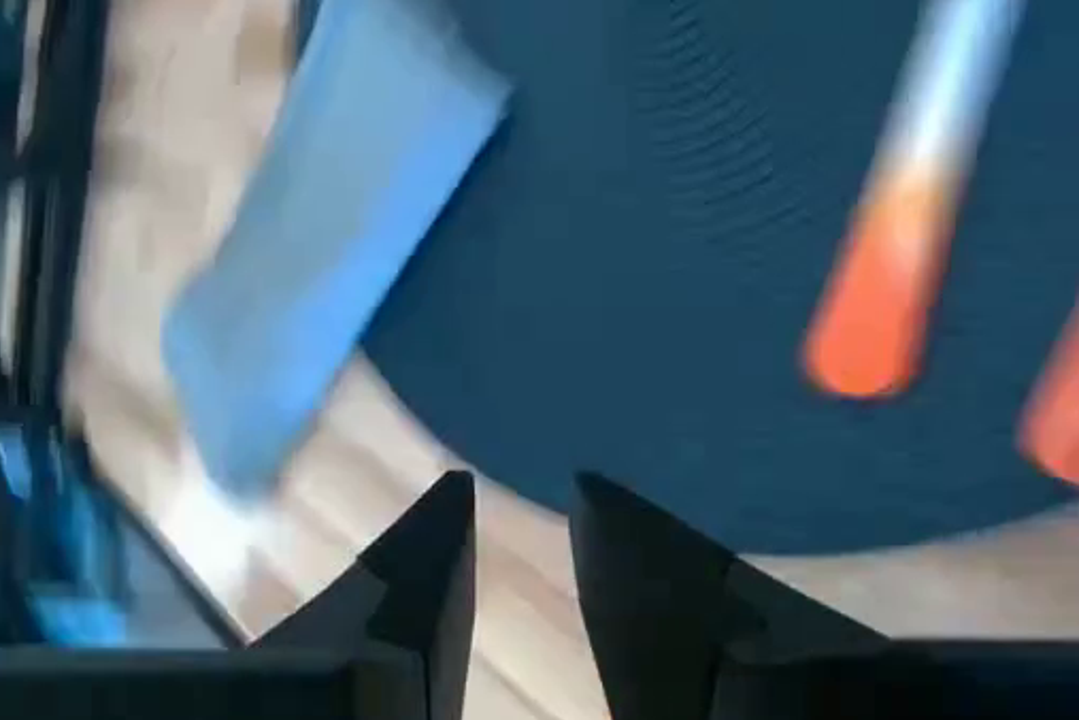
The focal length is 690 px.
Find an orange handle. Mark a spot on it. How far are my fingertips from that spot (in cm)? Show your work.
Where the fingertips would meet: pixel (528, 503), depth ~ 10.9 cm
Orange handle: pixel (865, 333), depth ~ 16.9 cm
Ahead = object depth - fingertip depth = 16.9 - 10.9 = 6.0 cm
Right of the fingertips ~ 8.9 cm
Down from the fingertips ~ -3.2 cm
Distance = sqrt(ahead**2 + right**2 + down**2) = sqrt(6.0**2 + 8.9**2 + (-3.2)**2) = 11.2 cm
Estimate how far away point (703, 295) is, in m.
0.20
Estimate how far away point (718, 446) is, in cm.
19.7
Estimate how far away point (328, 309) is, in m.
0.29
